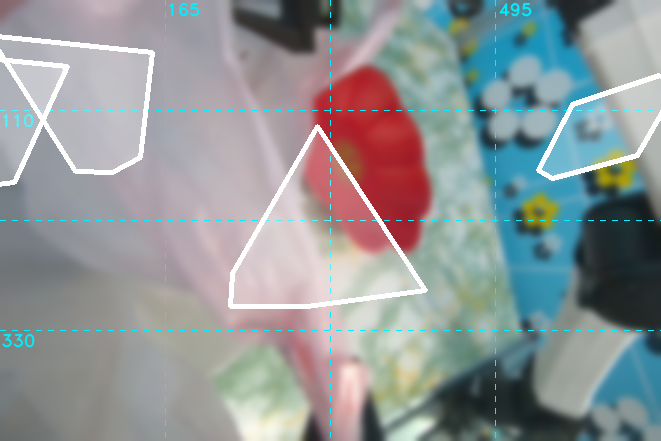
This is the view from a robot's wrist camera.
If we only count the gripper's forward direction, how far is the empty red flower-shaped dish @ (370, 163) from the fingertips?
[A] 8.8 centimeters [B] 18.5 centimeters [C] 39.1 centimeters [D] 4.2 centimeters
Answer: C
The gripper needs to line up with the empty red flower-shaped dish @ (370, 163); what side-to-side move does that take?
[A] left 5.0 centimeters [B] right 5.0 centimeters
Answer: B
